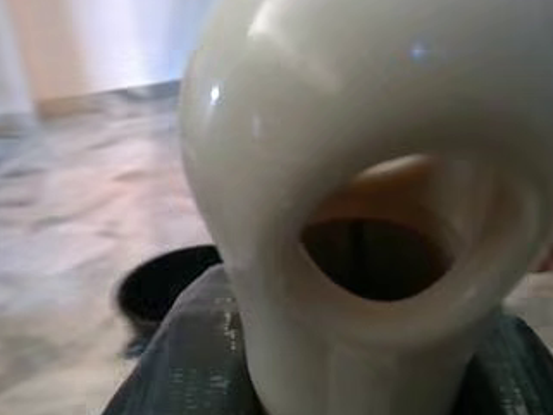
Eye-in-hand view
(1) From the camera, how far is pixel 204,379? Reply in plain English.
Solution: Looks like 0.065 metres.
(2) how about pixel 255,386, is it farther than 0.05 metres from the camera
Solution: Yes
(3) Tell me the distance between the camera and pixel 350,410. Reply in plain English.
Solution: Pixel 350,410 sits about 0.062 metres away.
(4) Would pixel 236,407 be more than 0.04 metres from the camera in this shot?
Solution: Yes
(5) Can you estimate how far pixel 255,386 is from pixel 390,410? Reply in plain English.
Solution: Best guess: 0.013 metres.
(6) how far away is pixel 176,321 from the camera in this shot
Reply in plain English.
Solution: Looks like 0.073 metres.
(7) How far off is pixel 390,410 from whoever took this picture? Reply in plain English.
Solution: Somewhere near 0.062 metres.
(8) Camera distance of pixel 316,390? Reply in plain English.
Solution: It's about 0.061 metres away.
